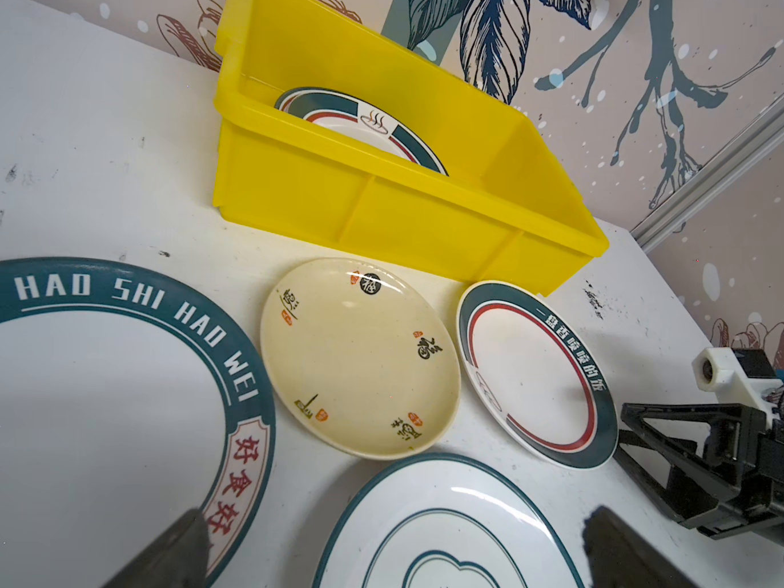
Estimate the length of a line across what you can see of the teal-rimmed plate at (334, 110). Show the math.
Actual size: about 16.9 cm
Edge pixels: (287, 91), (430, 148)
Apparent size = sqrt((430 - 287)^2 + (148 - 91)^2) = 154 px
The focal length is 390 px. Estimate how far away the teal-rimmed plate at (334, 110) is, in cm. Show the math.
Distance = focal length * actual size / apparent size = 390 * 16.9 / 154 = 42.8 cm
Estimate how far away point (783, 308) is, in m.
0.61
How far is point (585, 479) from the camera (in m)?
0.32
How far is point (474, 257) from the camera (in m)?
0.37
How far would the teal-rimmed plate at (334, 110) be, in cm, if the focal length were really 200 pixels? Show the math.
Distance = focal length * actual size / apparent size = 200 * 16.9 / 154 = 21.9 cm
